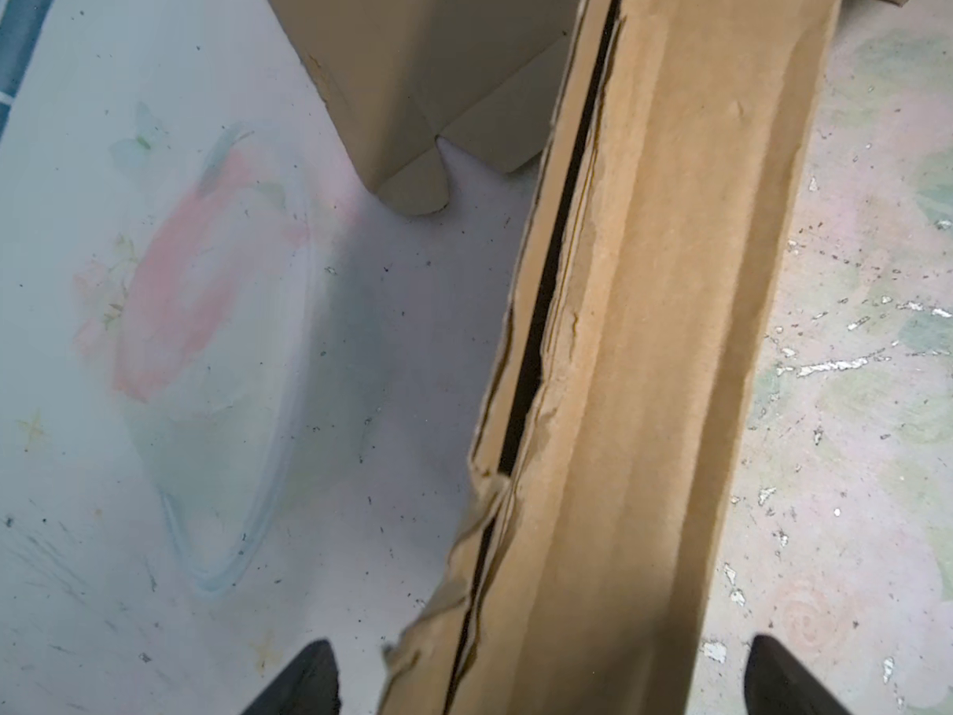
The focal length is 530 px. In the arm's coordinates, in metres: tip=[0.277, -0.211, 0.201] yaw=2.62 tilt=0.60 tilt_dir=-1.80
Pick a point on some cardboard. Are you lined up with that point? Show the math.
Cardboard: pixel (612, 399)
Where the gripper would land if lowered straight down: (544, 631)
Error right in the image: about 0.014 m
Error up in the image: about 0.044 m
Image right, in the arm's axes = (cos(yaw), sin(yaw)) = (cos(2.62), sin(2.62)) = (-0.867, 0.498)
Image up, in the arm's axes = (-sin(yaw), cos(yaw)) = (-0.498, -0.867)
Move = error right * image right + error up * image up = 0.014 * (-0.867, 0.498) + 0.044 * (-0.498, -0.867) = (-0.034, -0.031) m
New position = tip + move = (0.277, -0.211) + (-0.034, -0.031) = (0.243, -0.242) m
Length of the move = sqrt((-0.034)^2 + (-0.031)^2) = 0.046 m
Lined up (within 0.02 m)? 0.046 >= 0.02, so no
